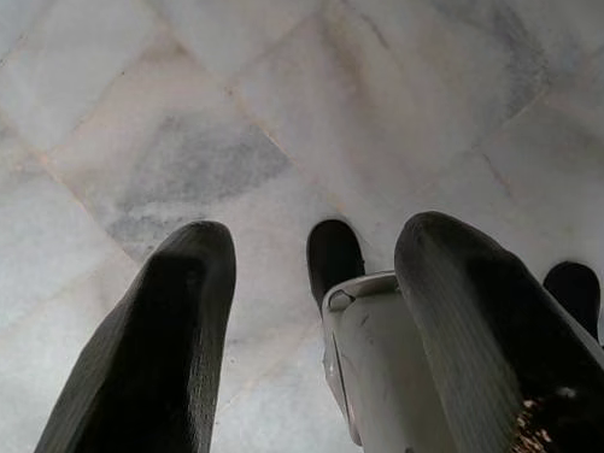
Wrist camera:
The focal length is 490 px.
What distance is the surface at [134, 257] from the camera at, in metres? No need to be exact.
Around 0.67 metres.
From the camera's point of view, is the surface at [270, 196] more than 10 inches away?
Yes
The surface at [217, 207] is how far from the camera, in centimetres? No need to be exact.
I'd estimate 67 centimetres.
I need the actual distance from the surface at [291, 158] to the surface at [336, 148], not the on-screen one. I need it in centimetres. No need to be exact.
I get 6 centimetres.
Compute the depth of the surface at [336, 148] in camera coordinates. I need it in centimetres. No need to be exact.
The surface at [336, 148] sits about 67 centimetres away.
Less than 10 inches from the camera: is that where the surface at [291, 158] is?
No
